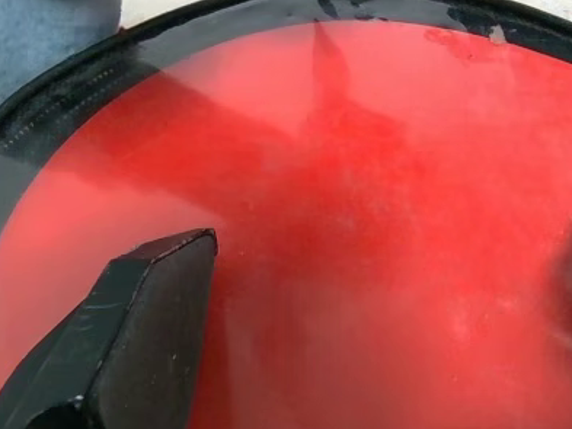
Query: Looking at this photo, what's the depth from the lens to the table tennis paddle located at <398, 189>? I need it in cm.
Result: 11.9 cm
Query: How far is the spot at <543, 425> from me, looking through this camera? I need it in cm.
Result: 9.1 cm
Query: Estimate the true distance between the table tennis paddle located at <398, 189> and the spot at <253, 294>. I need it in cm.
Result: 3.7 cm
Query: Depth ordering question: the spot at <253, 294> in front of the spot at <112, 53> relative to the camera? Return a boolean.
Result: True
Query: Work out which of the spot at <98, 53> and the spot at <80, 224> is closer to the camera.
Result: The spot at <80, 224>
